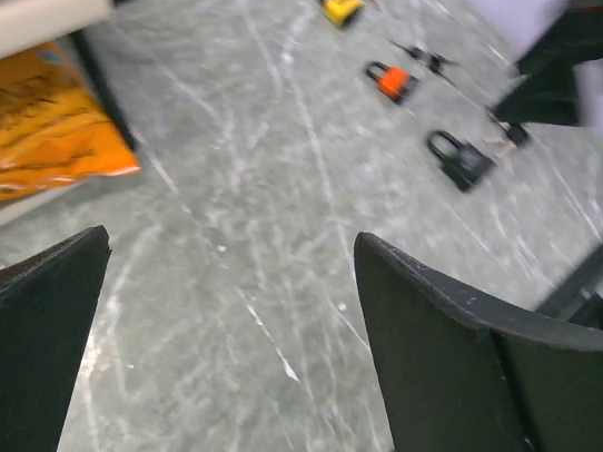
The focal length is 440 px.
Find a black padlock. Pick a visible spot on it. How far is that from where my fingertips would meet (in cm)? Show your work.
Where the fingertips would meet: pixel (230, 239), depth ~ 14.9 cm
Black padlock: pixel (465, 165), depth ~ 54.5 cm
Ahead = object depth - fingertip depth = 54.5 - 14.9 = 39.6 cm
Right of the fingertips ~ 28.0 cm
Down from the fingertips ~ -4.6 cm
Distance = sqrt(ahead**2 + right**2 + down**2) = sqrt(39.6**2 + 28.0**2 + (-4.6)**2) = 48.7 cm
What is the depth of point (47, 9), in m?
0.263
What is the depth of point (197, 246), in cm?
45.8
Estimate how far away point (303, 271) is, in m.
0.471
